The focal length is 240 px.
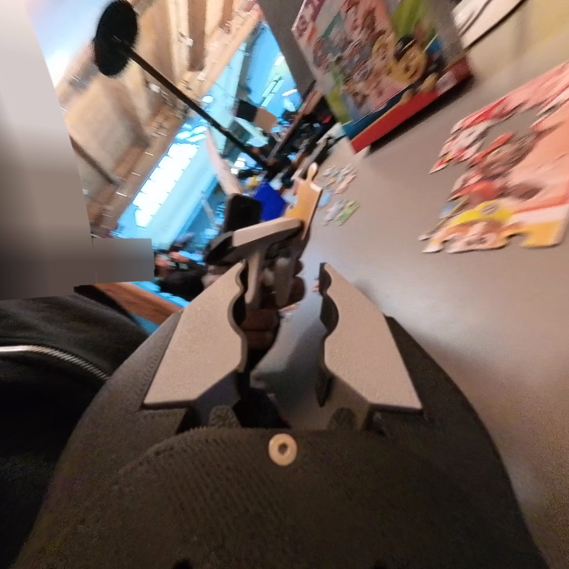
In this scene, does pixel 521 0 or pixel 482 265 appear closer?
pixel 482 265

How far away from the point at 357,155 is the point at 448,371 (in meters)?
0.457

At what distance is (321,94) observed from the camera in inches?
77.39

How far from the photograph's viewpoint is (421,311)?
0.169 m

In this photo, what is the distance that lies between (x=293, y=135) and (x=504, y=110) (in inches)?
115.05

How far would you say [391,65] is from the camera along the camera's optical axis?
11.86 inches

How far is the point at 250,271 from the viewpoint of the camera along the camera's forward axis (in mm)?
183

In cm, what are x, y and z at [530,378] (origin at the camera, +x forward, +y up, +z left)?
(10.5, -4.2, -10.9)

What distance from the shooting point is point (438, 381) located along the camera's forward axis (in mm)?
68

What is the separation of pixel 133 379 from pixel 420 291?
183 mm

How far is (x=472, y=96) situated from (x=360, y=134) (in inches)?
6.57

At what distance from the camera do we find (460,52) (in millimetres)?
265

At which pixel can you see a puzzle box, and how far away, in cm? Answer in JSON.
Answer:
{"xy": [385, 61], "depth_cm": 30.4}

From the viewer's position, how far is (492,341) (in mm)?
124

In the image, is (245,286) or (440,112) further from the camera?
(440,112)

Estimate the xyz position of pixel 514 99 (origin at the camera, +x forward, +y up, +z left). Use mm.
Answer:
(201, 156, -194)

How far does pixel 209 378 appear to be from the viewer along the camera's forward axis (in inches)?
2.68

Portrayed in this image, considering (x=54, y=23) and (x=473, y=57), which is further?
(x=54, y=23)

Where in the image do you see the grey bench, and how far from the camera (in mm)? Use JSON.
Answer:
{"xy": [400, 308], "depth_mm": 185}
